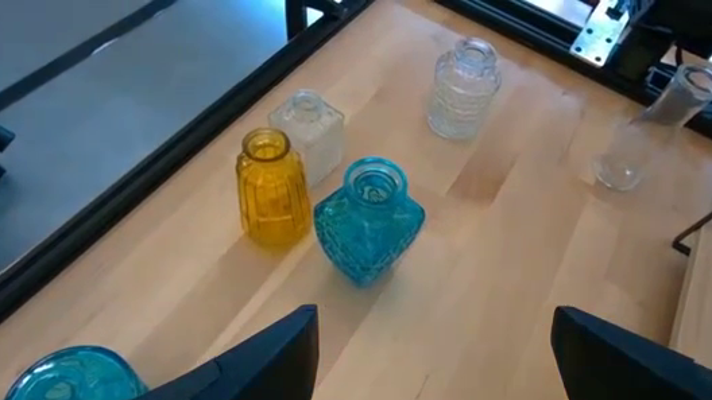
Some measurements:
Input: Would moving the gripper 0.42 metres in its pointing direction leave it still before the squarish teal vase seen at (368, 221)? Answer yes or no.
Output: No
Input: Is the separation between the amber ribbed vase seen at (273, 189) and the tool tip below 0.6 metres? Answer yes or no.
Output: Yes
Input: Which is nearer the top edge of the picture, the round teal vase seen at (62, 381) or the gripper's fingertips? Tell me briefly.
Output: The gripper's fingertips are nearer the top of the picture than the round teal vase seen at (62, 381).
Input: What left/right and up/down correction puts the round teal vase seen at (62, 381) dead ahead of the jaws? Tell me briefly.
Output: I'd say 0.207 metres left and 0.107 metres down.
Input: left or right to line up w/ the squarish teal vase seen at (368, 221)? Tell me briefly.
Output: Left, judging by the image.
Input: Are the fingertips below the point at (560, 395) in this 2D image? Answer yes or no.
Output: No.
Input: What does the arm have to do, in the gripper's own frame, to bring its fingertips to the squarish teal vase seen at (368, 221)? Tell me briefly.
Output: It's 0.031 metres left, 0.039 metres down and 0.219 metres forward.
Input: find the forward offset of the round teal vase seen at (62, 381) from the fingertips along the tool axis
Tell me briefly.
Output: 0.115 metres in the pointing direction.
